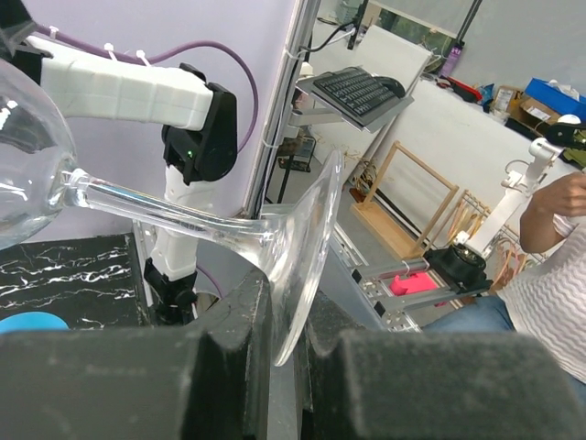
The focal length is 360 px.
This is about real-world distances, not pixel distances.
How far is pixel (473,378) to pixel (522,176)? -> 1119 mm.
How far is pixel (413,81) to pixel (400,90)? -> 1741 mm.
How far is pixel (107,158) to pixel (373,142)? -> 2342 mm.
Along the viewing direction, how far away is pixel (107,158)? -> 738 mm.
